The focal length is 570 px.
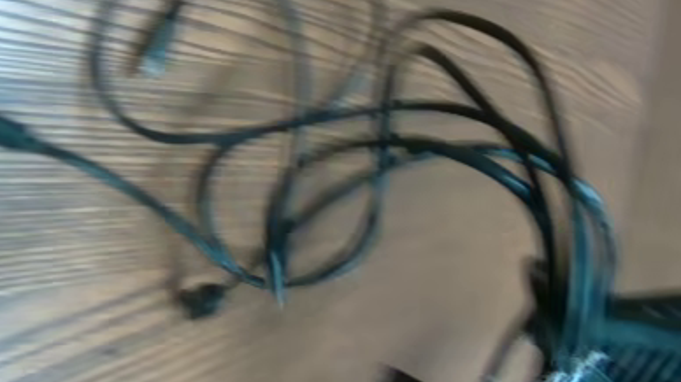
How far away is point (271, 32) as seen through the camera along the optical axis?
31.2 cm

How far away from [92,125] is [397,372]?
33.5 cm

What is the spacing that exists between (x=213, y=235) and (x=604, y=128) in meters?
0.61

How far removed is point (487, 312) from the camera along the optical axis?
589 mm

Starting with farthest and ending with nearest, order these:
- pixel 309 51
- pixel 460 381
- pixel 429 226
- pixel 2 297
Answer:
pixel 460 381 > pixel 429 226 > pixel 309 51 > pixel 2 297

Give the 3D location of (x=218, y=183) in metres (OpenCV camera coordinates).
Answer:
(-0.065, -0.004, 0.301)

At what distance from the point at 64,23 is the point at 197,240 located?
0.409 ft

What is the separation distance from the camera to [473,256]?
54.3cm

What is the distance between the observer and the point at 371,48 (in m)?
0.38

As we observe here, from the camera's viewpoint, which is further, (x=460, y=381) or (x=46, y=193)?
(x=460, y=381)

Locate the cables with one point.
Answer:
(387, 127)

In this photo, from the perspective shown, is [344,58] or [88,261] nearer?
[88,261]

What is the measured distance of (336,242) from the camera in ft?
1.26

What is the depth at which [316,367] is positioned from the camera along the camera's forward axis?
0.39 meters

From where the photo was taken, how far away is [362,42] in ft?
1.22

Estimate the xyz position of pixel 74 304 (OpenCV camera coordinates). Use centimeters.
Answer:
(-12.2, 5.2, 24.8)

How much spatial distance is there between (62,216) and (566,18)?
1.756 feet

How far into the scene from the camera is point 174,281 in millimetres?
289
